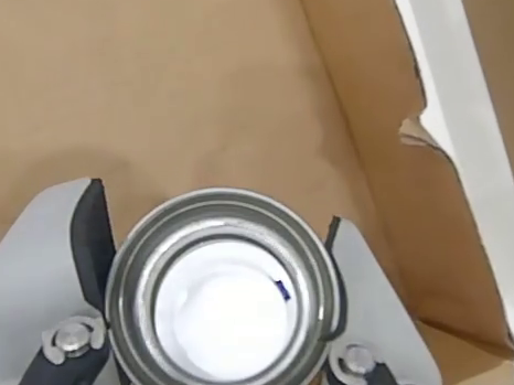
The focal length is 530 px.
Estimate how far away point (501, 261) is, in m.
0.212
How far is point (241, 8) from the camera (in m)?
0.204
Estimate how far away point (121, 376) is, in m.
0.102
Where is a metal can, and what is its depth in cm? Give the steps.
Position in the image: (222, 289)
Opposite edges: (107, 305), (341, 305)
Apparent size = 341 - 107 = 234 px
True size ≈ 4.7 cm
Depth = focal length * true size / apparent size = 530 * 4.7 / 234 = 10.6 cm
